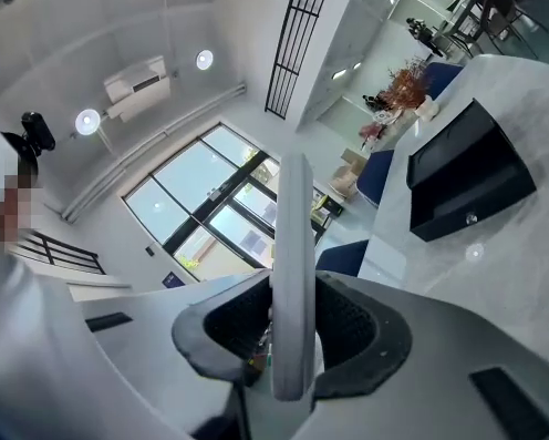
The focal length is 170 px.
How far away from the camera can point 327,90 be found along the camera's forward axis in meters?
3.711

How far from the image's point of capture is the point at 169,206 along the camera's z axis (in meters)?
3.499

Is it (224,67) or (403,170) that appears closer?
(403,170)

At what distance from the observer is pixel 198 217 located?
3594mm

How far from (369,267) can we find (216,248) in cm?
345.7

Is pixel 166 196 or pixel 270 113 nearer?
pixel 166 196

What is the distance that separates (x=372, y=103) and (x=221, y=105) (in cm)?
494.2

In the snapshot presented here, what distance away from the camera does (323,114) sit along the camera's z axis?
4.534 meters

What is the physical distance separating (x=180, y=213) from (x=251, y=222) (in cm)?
158.5

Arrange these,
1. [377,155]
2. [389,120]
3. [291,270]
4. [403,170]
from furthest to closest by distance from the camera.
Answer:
1. [389,120]
2. [377,155]
3. [403,170]
4. [291,270]

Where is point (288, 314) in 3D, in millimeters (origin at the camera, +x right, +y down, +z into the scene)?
(7, 51, 87)

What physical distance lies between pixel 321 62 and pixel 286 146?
2229 mm

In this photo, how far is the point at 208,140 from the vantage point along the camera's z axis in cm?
416.4

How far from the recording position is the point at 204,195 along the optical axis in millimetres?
3722

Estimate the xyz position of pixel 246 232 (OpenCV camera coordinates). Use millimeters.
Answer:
(-620, 273, 3719)

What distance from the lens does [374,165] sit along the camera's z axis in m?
0.732

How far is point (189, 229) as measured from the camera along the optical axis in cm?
347.4

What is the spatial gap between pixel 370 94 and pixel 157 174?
6809 millimetres

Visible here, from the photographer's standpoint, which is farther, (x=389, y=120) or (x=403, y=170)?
(x=389, y=120)

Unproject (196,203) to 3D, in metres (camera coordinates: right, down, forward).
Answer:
(-1.763, -0.335, 3.642)

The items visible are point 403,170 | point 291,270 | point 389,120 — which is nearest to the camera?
point 291,270

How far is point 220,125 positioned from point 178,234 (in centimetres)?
320.4

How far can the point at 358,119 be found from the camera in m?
4.585
